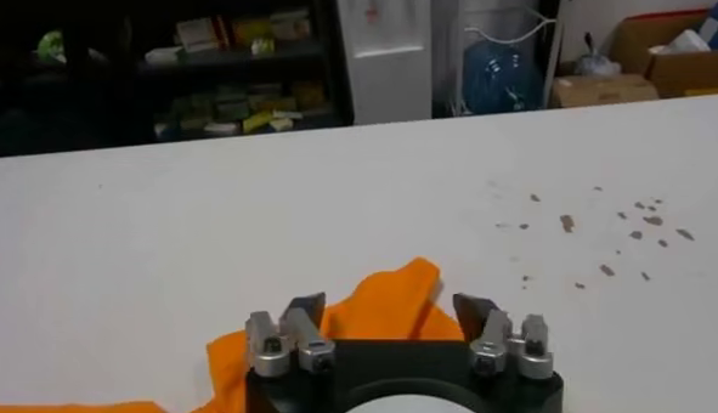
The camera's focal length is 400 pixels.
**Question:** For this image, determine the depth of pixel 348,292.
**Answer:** 25.1 centimetres

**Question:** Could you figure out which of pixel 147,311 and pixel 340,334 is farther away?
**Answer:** pixel 147,311

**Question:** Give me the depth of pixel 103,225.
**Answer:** 33.3 centimetres

